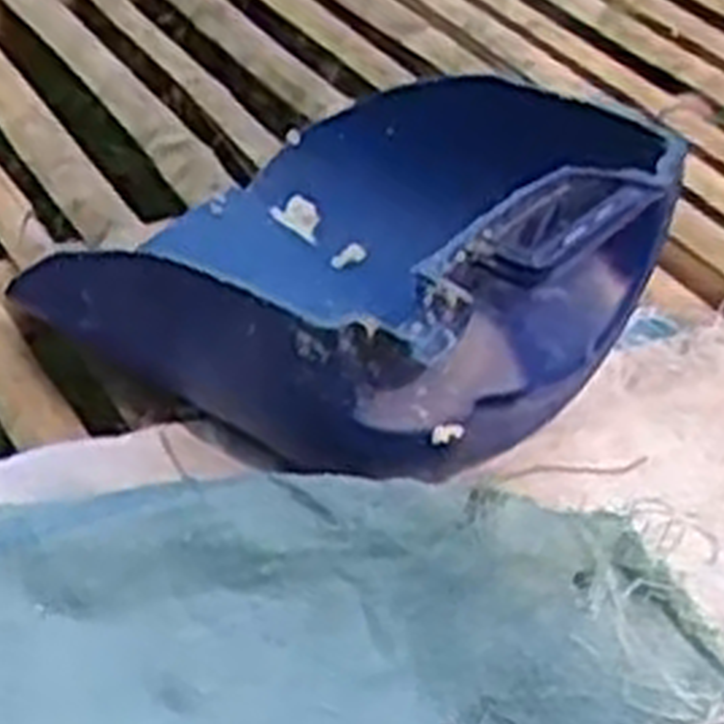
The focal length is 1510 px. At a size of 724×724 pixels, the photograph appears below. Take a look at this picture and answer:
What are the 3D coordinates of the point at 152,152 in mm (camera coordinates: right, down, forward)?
(-155, -154, 1115)

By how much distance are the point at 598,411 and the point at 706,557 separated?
0.430ft

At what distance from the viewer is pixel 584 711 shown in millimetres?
683

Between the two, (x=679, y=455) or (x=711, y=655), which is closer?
(x=711, y=655)

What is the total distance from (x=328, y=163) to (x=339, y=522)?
0.346 m

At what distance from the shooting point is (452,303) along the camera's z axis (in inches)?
28.86

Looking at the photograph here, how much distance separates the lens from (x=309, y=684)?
70.5 centimetres

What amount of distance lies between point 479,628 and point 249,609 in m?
0.110

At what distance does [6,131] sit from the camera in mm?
1142

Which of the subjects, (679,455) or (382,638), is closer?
(382,638)

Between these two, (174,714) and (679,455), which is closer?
(174,714)

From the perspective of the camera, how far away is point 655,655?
70.0cm

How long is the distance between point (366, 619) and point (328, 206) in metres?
0.359

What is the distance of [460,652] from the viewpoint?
27.99 inches

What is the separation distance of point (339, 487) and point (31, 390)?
236 millimetres

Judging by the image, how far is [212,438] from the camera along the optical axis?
828 millimetres

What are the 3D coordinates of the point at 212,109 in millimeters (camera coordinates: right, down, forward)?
(-115, -191, 1154)

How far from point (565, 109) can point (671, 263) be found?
7.59 inches

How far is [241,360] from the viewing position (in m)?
0.768

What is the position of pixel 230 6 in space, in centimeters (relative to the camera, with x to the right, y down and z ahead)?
(-11.3, -30.2, 129.8)

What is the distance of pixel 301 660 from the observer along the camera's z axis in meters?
0.713
